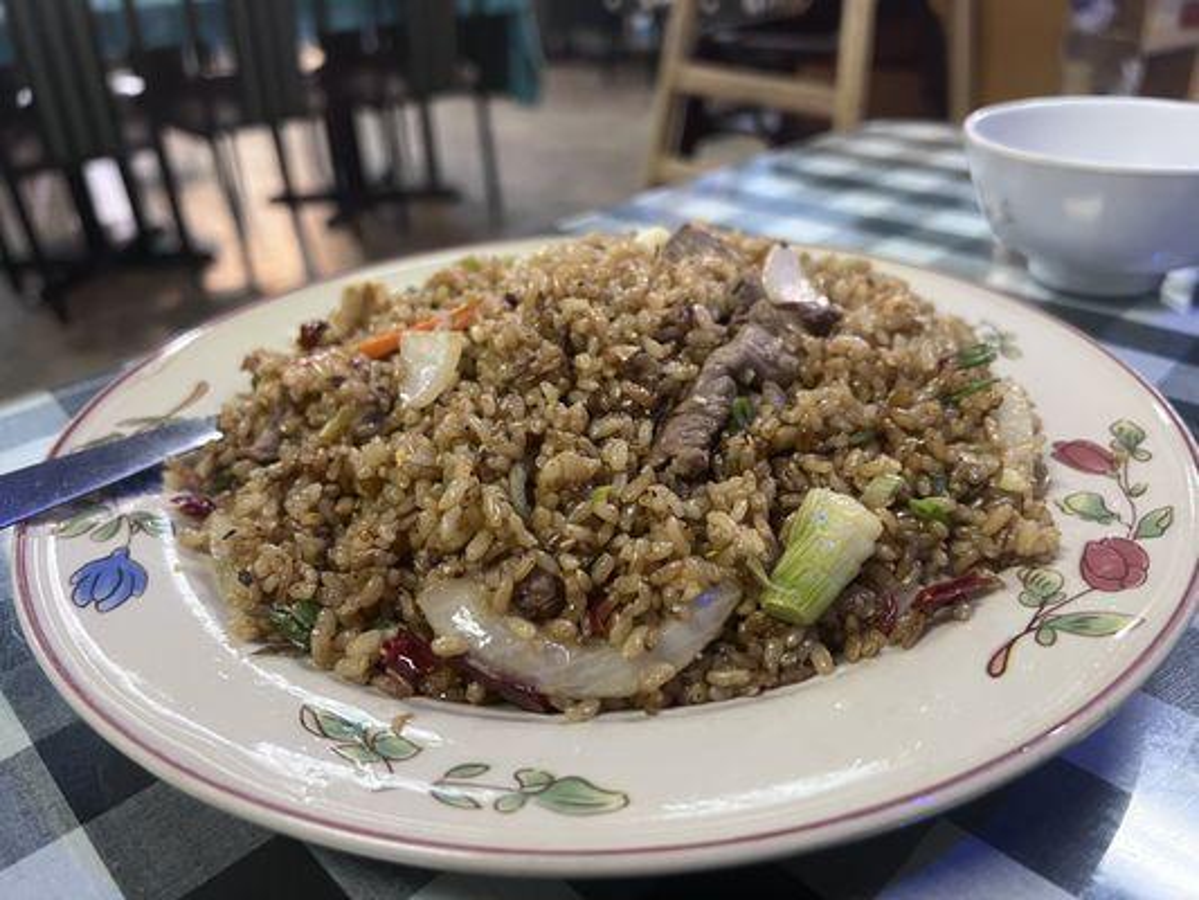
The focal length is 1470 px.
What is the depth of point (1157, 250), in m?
0.49
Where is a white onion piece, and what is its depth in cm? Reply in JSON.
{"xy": [568, 658], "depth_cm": 32.2}
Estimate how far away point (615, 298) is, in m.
0.39
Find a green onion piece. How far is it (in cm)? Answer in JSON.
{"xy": [819, 556], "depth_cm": 33.2}
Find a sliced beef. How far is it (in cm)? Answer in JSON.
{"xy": [745, 358], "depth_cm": 37.4}
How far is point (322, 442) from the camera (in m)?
0.37
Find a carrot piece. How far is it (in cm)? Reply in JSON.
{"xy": [426, 325], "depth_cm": 39.9}
